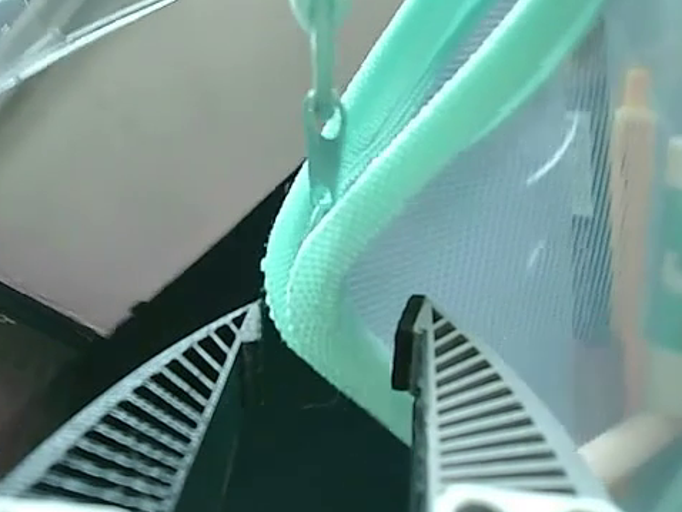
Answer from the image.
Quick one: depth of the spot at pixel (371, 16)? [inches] ~23.8 in
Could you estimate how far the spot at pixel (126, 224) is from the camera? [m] ~0.720 m
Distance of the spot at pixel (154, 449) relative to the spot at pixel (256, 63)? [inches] ~22.5 in
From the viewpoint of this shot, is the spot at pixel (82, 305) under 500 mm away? no
